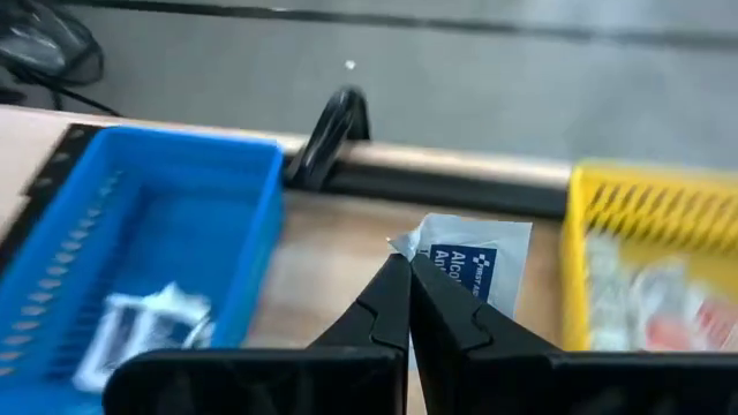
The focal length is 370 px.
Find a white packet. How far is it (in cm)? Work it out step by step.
Pixel: (145, 325)
Edge pixels: (85, 352), (207, 300)
Span in the image = √((207 - 85)² + (352 - 300)²) = 133 px
True span ≈ 7.1 cm
Distance = focal length · true span / span in the image = 370 · 7.1 / 133 = 19.8 cm
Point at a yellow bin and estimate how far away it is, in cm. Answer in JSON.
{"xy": [646, 231], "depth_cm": 20.3}
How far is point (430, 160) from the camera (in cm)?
25.4
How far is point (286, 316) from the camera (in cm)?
21.4
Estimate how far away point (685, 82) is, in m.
0.969
